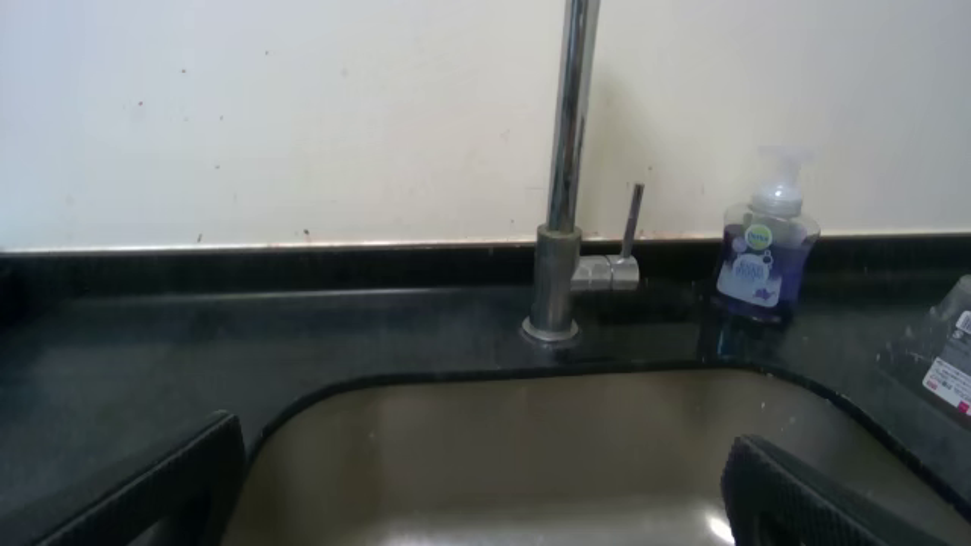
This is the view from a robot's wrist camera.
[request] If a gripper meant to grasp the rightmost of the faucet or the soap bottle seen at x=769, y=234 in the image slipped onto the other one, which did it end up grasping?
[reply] the faucet
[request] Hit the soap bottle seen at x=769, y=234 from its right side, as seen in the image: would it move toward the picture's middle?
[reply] yes
